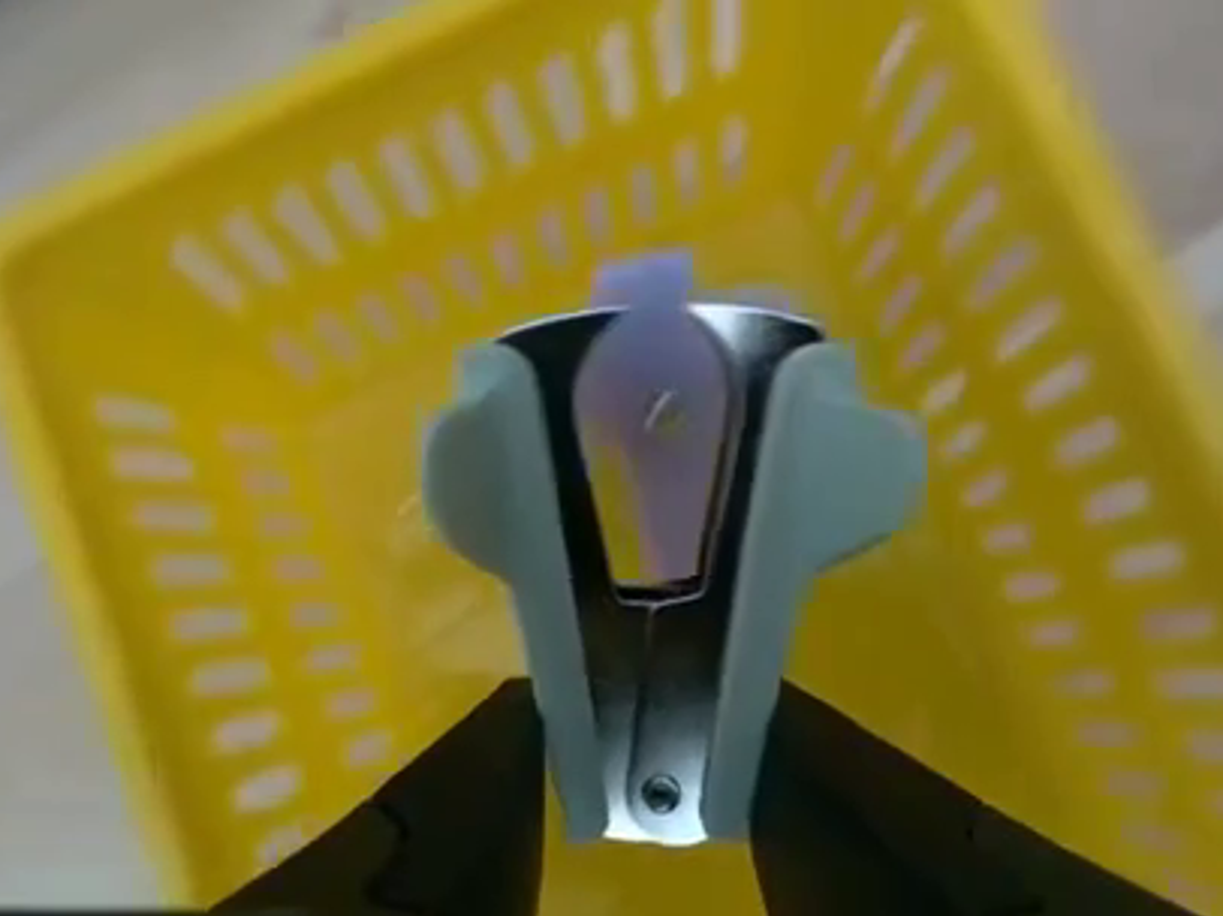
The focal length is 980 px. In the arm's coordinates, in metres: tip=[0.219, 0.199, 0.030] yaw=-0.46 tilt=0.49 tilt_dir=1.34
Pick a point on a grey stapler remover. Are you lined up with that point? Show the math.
Grey stapler remover: at (549, 574)
Where the gripper would land: (641, 723)
Error right in the image ≈ -0.007 m
Error up in the image ≈ 0.014 m
Image right, in the arm's axes = (cos(yaw), sin(yaw)) = (cos(-0.46), sin(-0.46)) = (0.896, -0.444)
Image up, in the arm's axes = (-sin(yaw), cos(yaw)) = (0.444, 0.896)
Move = error right × image right + error up × image up = -0.007 × (0.896, -0.444) + 0.014 × (0.444, 0.896) = (0.000, 0.016) m
New position = tip + move = (0.219, 0.199) + (0.000, 0.016) = (0.219, 0.215) m
Distance to move = √(0.000² + 0.016²) = 0.016 m
Lined up (within 0.02 m)? 0.016 < 0.02, so yes
